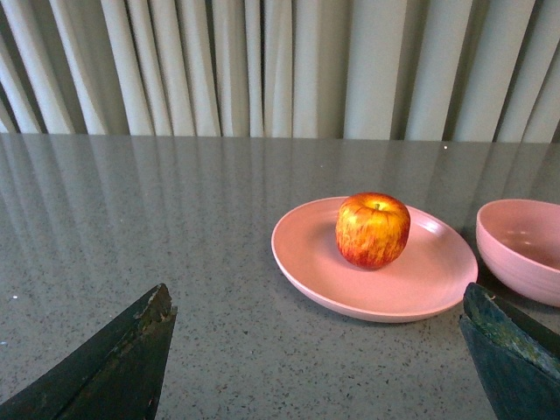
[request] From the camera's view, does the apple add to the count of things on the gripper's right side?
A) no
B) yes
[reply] B
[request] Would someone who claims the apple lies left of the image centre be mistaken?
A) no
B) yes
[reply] B
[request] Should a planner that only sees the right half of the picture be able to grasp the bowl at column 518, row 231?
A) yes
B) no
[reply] A
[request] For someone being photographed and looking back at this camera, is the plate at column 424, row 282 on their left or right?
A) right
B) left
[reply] B
